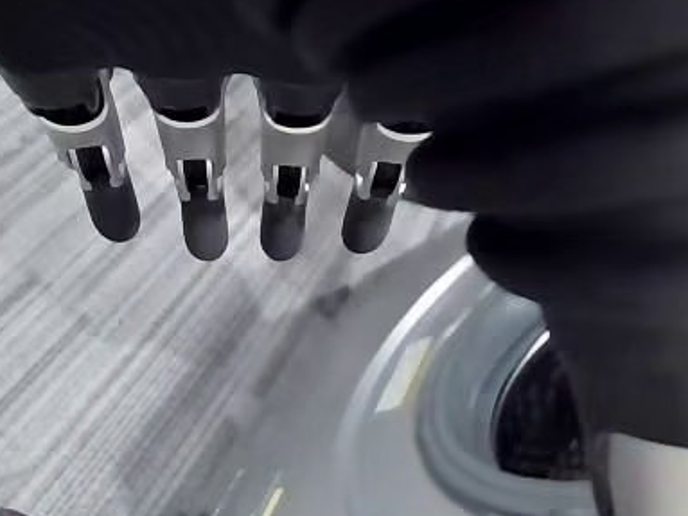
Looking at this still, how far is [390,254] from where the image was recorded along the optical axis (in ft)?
3.020

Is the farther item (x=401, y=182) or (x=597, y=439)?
(x=401, y=182)

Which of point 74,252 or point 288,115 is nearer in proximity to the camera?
point 288,115

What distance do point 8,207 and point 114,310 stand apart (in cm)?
15.7

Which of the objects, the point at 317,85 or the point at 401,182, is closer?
the point at 317,85

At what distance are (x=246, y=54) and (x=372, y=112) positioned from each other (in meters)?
0.024

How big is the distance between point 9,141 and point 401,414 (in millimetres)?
530

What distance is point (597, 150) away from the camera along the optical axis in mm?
52

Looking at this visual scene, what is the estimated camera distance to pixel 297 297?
30.65 inches

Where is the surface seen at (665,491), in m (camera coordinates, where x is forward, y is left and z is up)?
(0.077, -0.046, -0.033)

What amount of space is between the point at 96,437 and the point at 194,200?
48.4 cm

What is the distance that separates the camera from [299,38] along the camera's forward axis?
0.069 m

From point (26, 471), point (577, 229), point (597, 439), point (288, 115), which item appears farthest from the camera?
point (26, 471)

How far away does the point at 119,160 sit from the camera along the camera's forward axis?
14.7cm

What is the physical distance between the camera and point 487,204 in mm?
65

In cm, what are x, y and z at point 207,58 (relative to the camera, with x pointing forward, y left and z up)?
(8.4, 2.1, 2.9)

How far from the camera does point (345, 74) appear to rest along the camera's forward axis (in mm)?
68

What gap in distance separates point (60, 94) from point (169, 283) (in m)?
0.585

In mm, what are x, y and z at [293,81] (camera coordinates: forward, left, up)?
(89, 8, 27)

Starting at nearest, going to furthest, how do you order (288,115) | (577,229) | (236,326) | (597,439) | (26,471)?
(577,229), (597,439), (288,115), (26,471), (236,326)

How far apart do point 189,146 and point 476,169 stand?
0.352 feet

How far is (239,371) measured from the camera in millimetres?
681

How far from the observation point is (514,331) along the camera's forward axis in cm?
51.1
